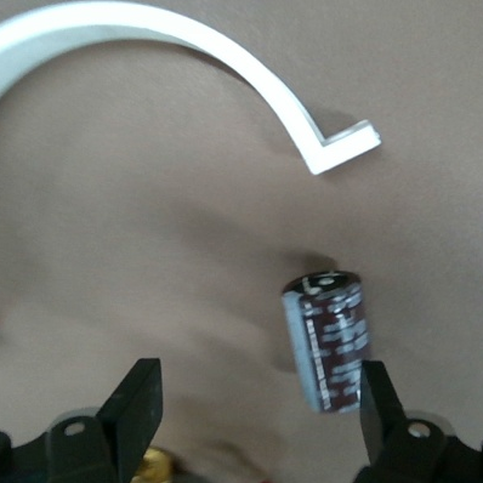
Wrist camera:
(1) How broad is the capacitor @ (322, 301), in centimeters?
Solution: roughly 2.9 cm
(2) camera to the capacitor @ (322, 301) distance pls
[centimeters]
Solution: roughly 17.2 cm
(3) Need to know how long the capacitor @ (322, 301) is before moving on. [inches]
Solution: roughly 2.1 in
